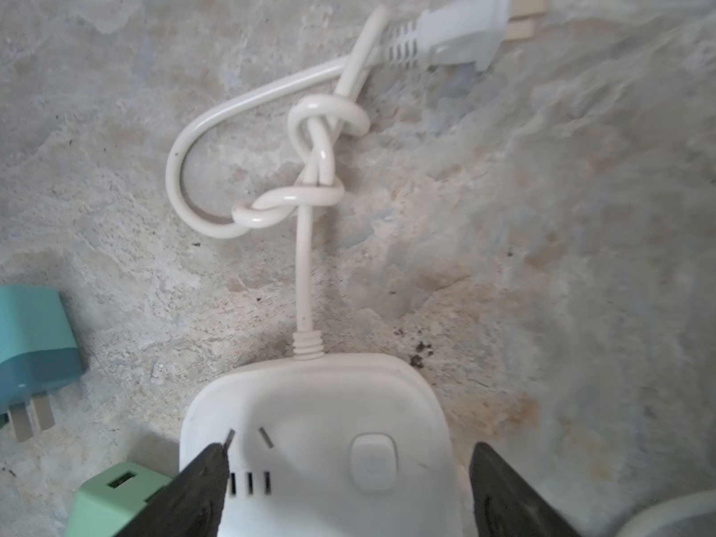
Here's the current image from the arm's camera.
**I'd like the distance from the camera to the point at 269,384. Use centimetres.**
Along the camera's viewing axis, the point at 269,384 is 10.4 cm out.

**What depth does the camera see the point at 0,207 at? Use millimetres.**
In this image, the depth of the point at 0,207 is roughly 153 mm.

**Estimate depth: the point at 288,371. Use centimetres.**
The point at 288,371 appears at a camera distance of 10.5 cm.

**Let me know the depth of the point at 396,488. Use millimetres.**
The distance from the camera to the point at 396,488 is 96 mm.

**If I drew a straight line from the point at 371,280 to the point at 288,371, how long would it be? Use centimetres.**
The Euclidean distance from the point at 371,280 to the point at 288,371 measures 5.1 cm.

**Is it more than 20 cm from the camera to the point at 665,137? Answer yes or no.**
no

